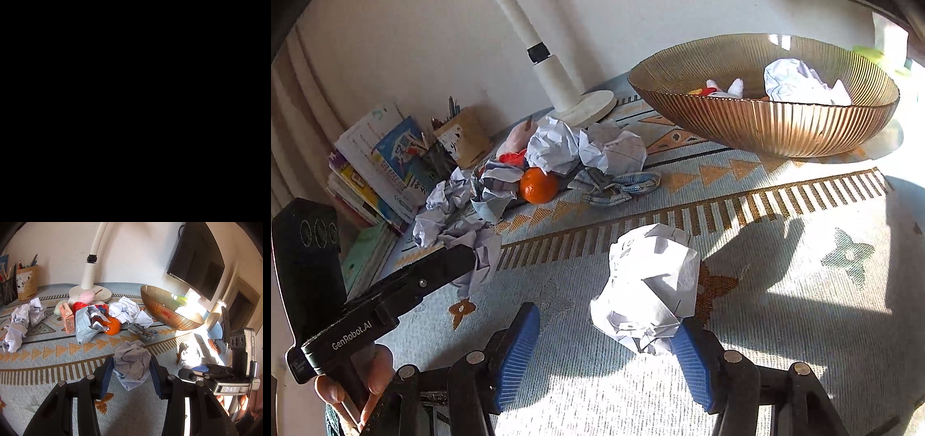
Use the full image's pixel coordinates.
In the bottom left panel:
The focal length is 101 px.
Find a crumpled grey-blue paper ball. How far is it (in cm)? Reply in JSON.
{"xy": [132, 365], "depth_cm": 10.8}
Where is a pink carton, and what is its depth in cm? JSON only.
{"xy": [67, 317], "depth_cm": 15.1}
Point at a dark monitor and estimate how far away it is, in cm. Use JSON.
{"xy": [195, 261], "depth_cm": 41.9}
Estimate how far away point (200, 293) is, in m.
0.67
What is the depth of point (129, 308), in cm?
19.4
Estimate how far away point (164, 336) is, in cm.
26.6
